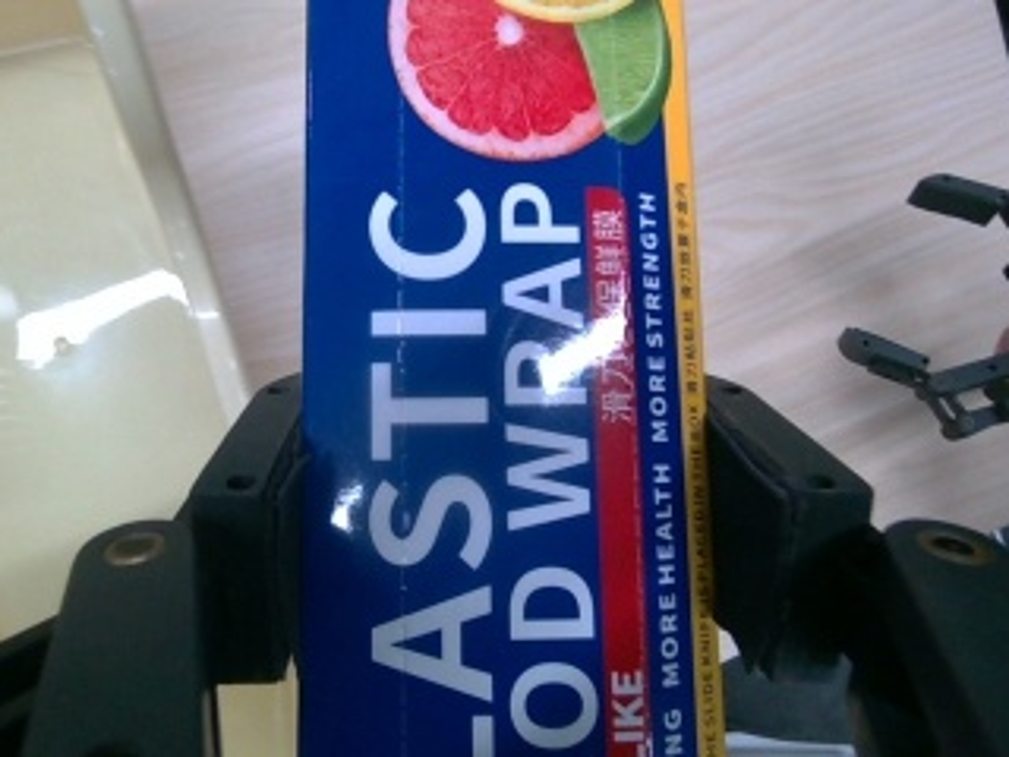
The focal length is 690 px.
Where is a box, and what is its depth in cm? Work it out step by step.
Location: (509, 632)
Edge pixels: (307, 378), (701, 378)
Apparent size = 701 - 307 = 394 px
True size: about 5.0 cm
Depth = focal length * true size / apparent size = 690 * 5.0 / 394 = 8.8 cm
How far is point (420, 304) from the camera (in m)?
0.09
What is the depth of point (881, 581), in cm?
6.4
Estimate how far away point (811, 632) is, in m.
0.07
